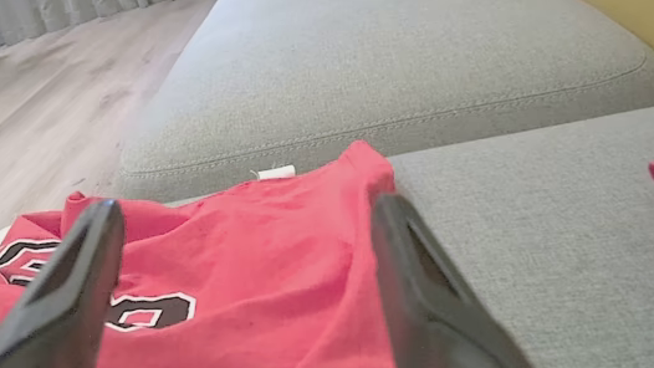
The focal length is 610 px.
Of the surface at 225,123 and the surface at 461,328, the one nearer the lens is the surface at 461,328.
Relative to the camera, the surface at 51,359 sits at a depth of 7.5cm.
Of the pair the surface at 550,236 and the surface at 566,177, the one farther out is the surface at 566,177.
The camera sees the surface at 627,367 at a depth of 22.9cm.
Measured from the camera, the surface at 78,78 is 238.3cm away.
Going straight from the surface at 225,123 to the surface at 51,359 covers 55.0cm.
